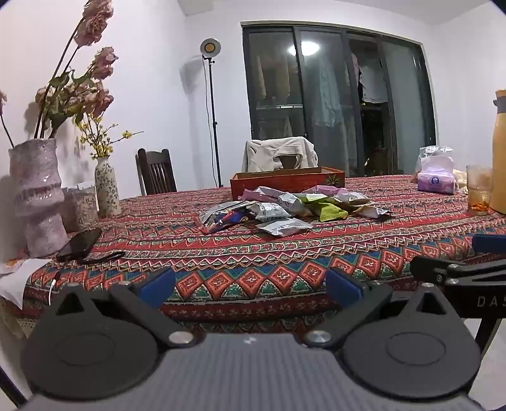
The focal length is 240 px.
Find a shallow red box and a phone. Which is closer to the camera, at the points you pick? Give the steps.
Shallow red box: pixel (297, 180), depth ≈ 62.2 cm
Phone: pixel (79, 246), depth ≈ 35.7 cm
Comparison: 35.7 < 62.2
Closer to the camera: phone
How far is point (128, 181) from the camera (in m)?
0.96
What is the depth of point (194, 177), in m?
2.21
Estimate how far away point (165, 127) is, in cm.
147.1
